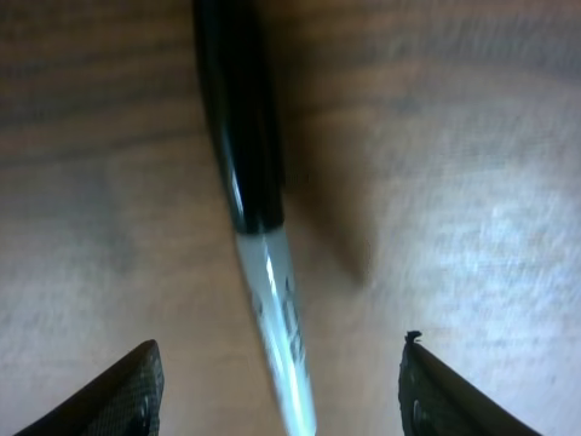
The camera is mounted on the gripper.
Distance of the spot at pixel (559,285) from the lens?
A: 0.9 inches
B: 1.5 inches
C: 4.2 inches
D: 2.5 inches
C
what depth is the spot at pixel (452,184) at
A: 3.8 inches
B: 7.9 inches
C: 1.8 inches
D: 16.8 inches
A
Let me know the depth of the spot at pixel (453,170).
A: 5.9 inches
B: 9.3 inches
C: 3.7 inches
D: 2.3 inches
C
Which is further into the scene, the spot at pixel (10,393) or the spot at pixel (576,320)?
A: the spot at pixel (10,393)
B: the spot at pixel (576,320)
A
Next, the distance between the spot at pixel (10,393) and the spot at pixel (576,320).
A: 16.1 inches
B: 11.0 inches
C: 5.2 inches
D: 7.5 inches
D
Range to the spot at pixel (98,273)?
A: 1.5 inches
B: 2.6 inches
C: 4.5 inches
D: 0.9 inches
C
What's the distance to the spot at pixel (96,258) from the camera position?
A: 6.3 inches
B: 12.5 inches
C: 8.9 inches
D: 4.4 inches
D
